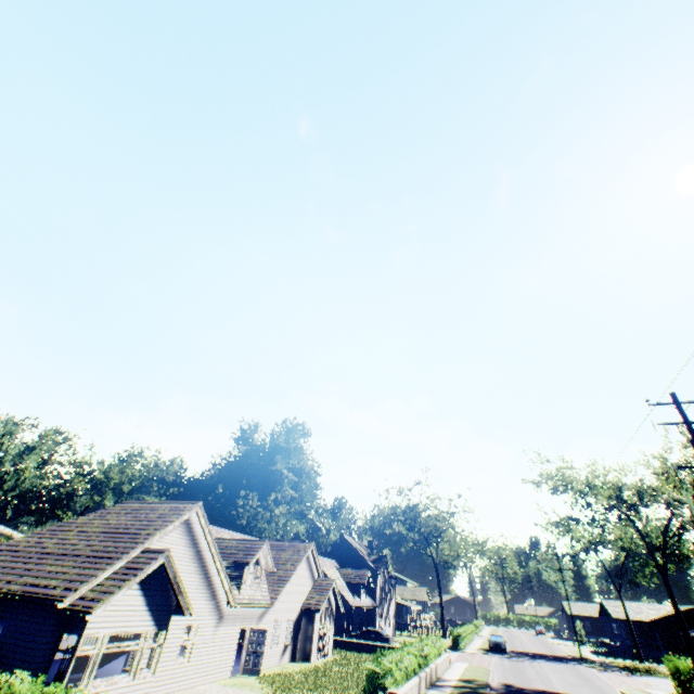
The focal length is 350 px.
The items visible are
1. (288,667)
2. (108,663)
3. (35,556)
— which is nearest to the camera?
(35,556)

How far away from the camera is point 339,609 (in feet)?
101

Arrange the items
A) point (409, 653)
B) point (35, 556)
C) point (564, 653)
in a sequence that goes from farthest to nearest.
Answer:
point (564, 653) → point (409, 653) → point (35, 556)

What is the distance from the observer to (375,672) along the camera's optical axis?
17.5 meters

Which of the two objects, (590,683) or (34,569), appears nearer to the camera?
(34,569)

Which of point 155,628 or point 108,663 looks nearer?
point 155,628

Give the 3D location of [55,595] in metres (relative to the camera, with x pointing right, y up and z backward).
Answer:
(-10.57, -9.03, -12.59)

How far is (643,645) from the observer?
2096 inches

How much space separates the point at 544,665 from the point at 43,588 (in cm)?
4426

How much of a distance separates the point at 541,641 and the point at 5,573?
8095 cm

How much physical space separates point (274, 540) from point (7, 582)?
802 inches

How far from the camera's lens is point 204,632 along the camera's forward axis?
60.6 ft

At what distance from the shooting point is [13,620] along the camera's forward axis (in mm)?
12828

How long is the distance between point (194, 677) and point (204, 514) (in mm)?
7649

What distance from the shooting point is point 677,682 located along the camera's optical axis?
24891mm

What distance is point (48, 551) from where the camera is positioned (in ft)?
52.5

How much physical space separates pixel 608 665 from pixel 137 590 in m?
51.1

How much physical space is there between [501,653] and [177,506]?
1764 inches

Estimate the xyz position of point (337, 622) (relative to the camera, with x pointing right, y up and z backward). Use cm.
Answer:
(-96, -2881, -3622)

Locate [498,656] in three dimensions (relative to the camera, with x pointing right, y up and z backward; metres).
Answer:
(16.43, -33.62, -37.69)

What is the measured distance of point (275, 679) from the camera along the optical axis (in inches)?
787

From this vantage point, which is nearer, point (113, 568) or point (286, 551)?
point (113, 568)

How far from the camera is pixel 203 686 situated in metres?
17.5
